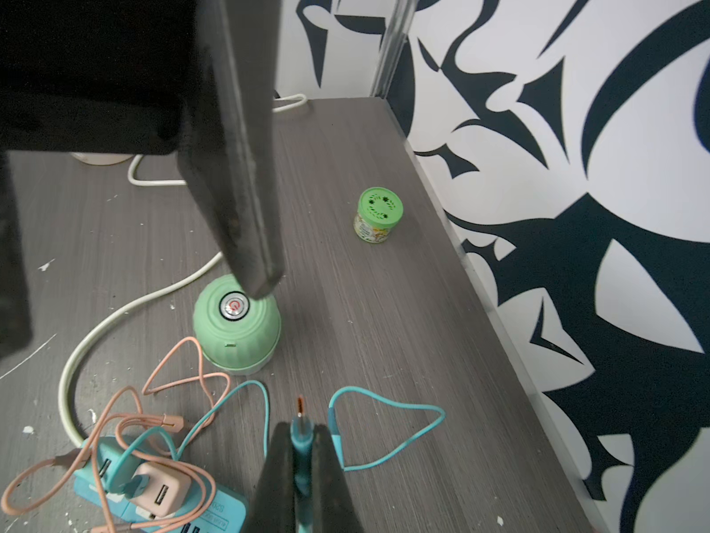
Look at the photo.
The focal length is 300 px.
Operator: The spot at (330,507) vs the spot at (176,332): is the first one farther from the camera?
Robot: no
Operator: The spot at (543,329) is how far from the camera? Give it in millimetres.
Robot: around 442 millimetres
Operator: camera to the spot at (142,194) distance pls
Give it in millimetres.
Robot: around 431 millimetres
